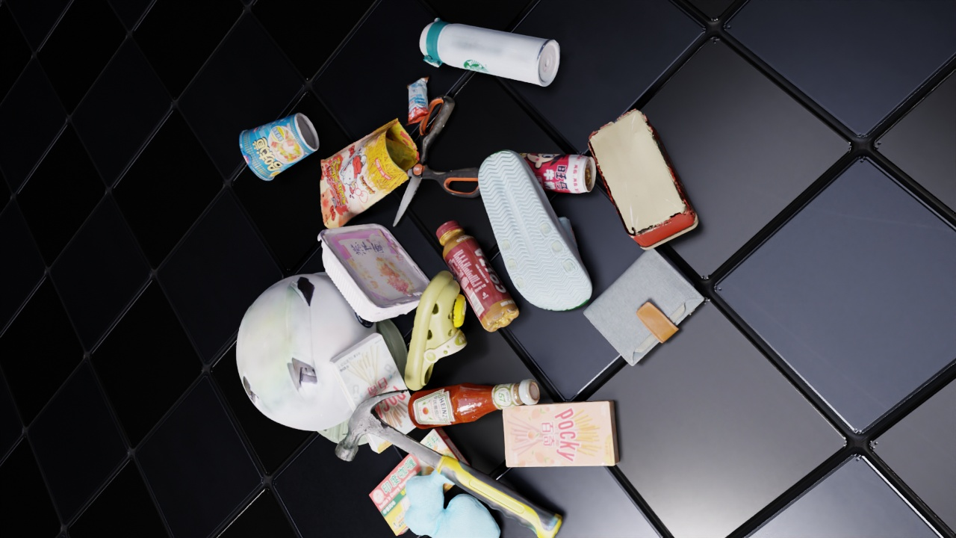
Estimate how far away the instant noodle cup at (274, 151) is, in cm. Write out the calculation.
Opposite edges: (244, 160), (318, 136)
Real size parallel to the image plane ≈ 13.7 cm
Size in pixels = sqrt((318 - 244)^2 + (160 - 136)^2) = 78 px
Focal length ≈ 690 px
Depth = focal length * real size / size in pixels = 690 * 13.7 / 78 = 121.2 cm
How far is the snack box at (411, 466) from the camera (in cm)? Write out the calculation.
Opposite edges: (454, 444), (383, 517)
Real size parallel to the image plane ≈ 15.3 cm
Size in pixels = sqrt((454 - 383)^2 + (517 - 444)^2) = 102 px
Depth = focal length * real size / size in pixels = 690 * 15.3 / 102 = 103.5 cm
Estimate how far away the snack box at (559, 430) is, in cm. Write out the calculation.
Opposite edges: (503, 437), (616, 432)
Real size parallel to the image plane ≈ 15.4 cm
Size in pixels = sqrt((616 - 503)^2 + (437 - 432)^2) = 113 px
Depth = focal length * real size / size in pixels = 690 * 15.4 / 113 = 94.0 cm
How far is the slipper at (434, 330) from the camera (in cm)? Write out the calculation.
Opposite edges: (443, 271), (419, 389)
Real size parallel to the image plane ≈ 17.9 cm
Size in pixels = sqrt((443 - 419)^2 + (389 - 271)^2) = 120 px
Depth = focal length * real size / size in pixels = 690 * 17.9 / 120 = 102.9 cm
